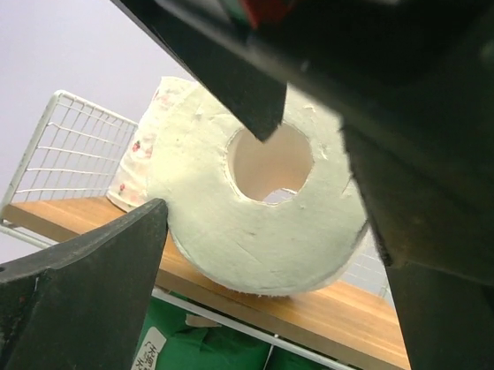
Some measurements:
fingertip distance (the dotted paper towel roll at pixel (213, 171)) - 3 cm.
